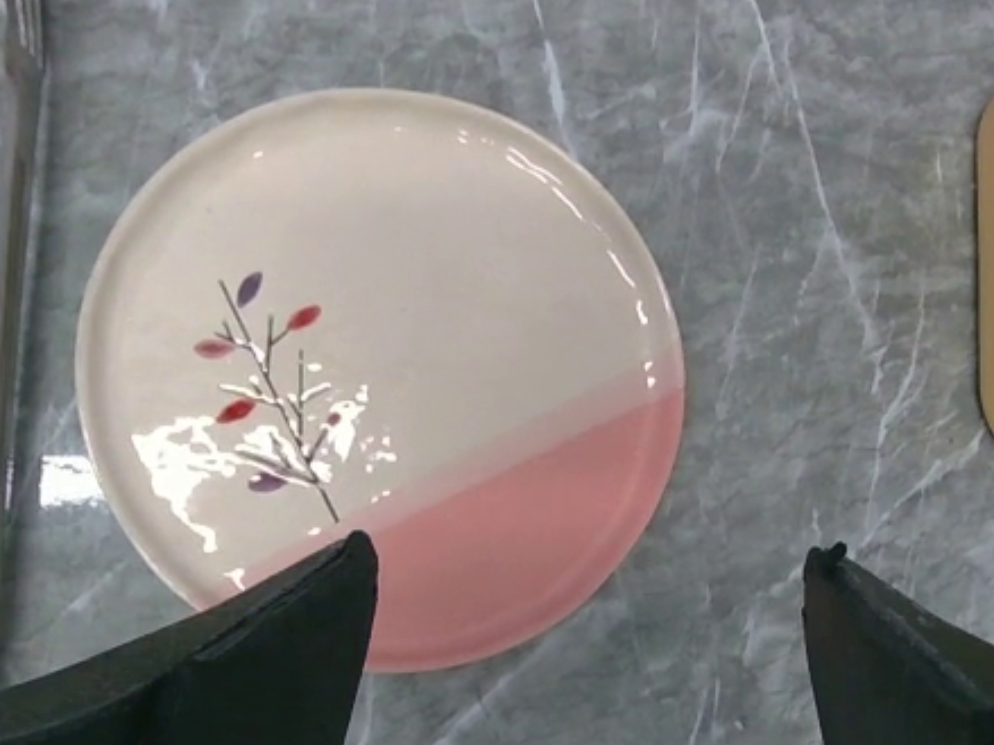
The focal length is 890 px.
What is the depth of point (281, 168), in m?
0.31
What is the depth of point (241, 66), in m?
0.32
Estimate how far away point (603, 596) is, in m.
0.35
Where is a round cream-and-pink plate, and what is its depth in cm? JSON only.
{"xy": [370, 315], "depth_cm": 31.9}
